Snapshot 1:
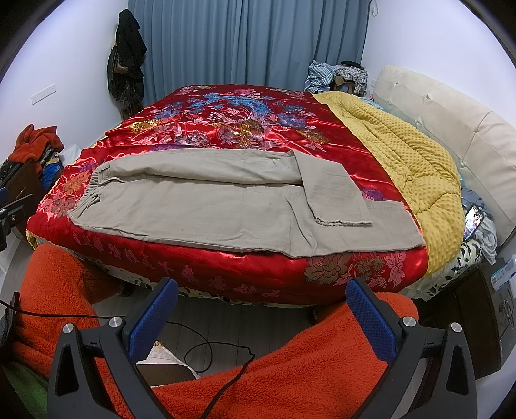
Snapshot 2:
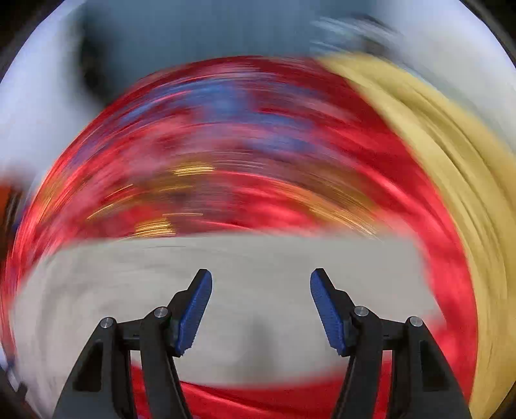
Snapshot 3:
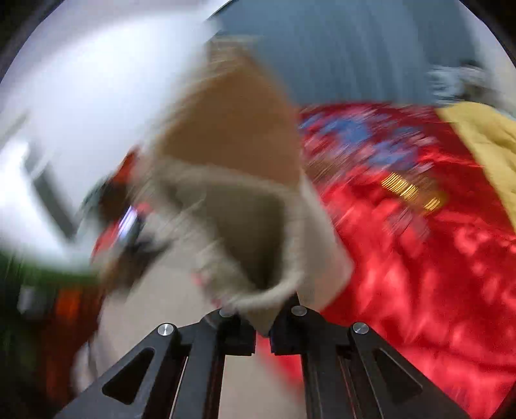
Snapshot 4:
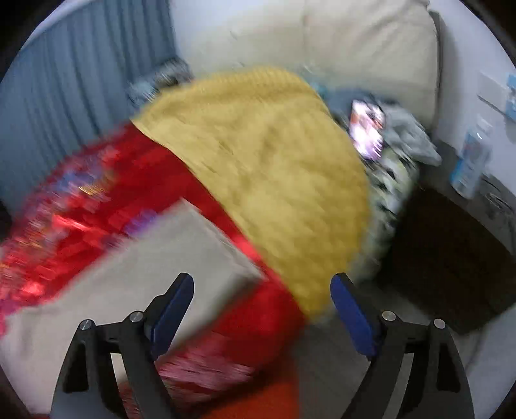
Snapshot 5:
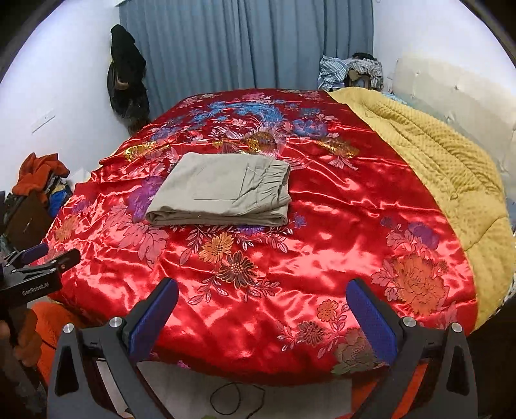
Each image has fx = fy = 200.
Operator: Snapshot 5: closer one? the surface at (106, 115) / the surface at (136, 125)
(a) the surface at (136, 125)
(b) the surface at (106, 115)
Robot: b
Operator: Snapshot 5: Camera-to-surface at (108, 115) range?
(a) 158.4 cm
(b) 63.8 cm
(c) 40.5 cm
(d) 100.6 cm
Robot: a
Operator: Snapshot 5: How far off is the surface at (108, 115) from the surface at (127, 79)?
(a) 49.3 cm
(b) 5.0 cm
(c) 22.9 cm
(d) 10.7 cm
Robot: a
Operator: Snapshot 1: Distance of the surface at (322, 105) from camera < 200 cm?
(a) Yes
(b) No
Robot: a
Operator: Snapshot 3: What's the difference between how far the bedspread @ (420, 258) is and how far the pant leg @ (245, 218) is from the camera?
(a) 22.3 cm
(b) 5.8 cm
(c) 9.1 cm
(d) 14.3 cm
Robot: c
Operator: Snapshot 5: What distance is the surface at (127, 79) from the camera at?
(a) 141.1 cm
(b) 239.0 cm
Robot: a
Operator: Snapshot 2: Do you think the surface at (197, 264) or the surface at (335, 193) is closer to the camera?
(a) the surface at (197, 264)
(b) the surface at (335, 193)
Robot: a
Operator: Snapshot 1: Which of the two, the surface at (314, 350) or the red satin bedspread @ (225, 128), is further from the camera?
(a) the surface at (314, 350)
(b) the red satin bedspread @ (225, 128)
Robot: b
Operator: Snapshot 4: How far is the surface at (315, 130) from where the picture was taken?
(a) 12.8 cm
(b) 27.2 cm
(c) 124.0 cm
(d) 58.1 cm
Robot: b
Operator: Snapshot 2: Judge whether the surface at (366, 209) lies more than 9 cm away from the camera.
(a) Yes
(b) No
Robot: a
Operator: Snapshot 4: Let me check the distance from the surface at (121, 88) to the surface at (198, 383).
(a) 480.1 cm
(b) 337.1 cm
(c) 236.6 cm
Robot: c
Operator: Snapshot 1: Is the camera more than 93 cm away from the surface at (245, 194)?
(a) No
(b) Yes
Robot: a
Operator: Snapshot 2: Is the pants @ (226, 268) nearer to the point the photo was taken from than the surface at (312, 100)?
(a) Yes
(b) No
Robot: a
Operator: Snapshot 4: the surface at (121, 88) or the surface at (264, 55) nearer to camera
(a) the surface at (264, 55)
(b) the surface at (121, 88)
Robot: a
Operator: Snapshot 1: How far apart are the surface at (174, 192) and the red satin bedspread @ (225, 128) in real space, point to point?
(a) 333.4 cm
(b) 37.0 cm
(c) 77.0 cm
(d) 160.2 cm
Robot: b
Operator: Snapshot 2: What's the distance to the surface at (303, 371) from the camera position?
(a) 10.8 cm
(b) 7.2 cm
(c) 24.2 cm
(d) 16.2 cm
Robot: a
